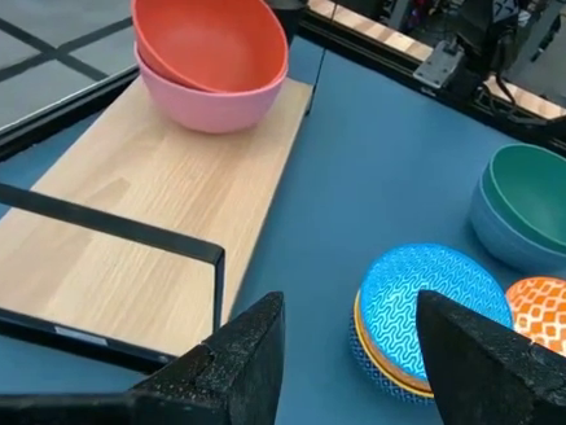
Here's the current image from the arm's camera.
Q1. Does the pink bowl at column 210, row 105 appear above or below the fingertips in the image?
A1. above

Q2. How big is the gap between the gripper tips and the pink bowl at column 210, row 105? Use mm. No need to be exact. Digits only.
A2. 321

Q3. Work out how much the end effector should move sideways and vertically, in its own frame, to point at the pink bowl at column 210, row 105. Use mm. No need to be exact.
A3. 105 to the left; 39 up

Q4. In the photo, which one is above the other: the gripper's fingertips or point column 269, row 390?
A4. the gripper's fingertips

